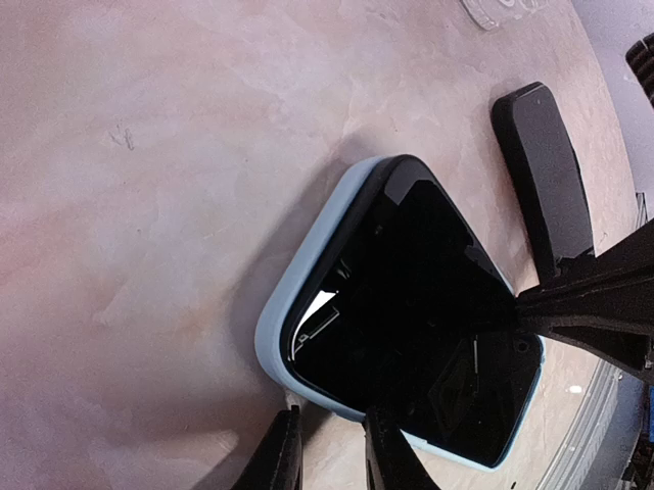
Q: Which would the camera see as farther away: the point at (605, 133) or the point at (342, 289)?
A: That's the point at (605, 133).
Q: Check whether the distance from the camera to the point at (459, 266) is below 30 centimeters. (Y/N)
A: Y
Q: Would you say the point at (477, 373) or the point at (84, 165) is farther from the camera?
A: The point at (477, 373), I'd say.
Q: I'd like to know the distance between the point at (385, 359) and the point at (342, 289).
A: It comes to 2.7 centimeters.
